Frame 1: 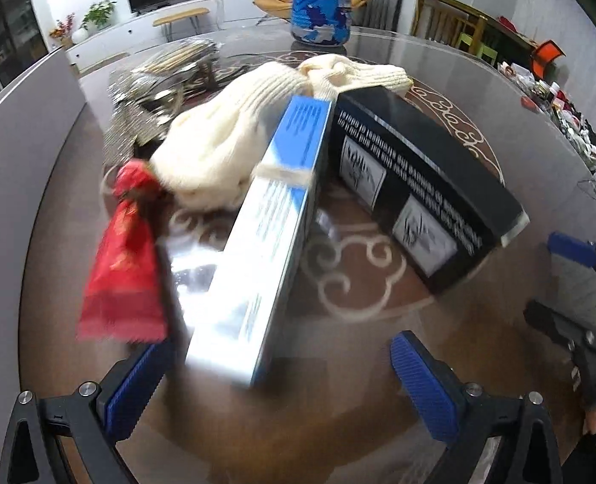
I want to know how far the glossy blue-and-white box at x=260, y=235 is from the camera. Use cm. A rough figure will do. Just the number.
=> 9
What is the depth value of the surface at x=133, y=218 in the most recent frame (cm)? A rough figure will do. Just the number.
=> 12
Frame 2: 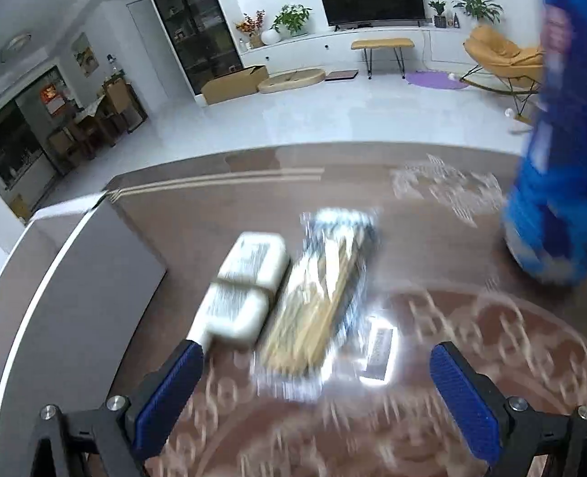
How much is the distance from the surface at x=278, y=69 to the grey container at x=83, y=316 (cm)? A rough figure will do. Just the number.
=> 300
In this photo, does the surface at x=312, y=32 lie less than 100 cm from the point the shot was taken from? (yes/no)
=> No.
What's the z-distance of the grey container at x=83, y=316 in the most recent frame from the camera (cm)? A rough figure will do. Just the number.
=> 15
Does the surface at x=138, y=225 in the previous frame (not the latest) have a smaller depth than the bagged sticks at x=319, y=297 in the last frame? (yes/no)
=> Yes.
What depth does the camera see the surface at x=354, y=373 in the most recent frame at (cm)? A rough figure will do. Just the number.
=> 15
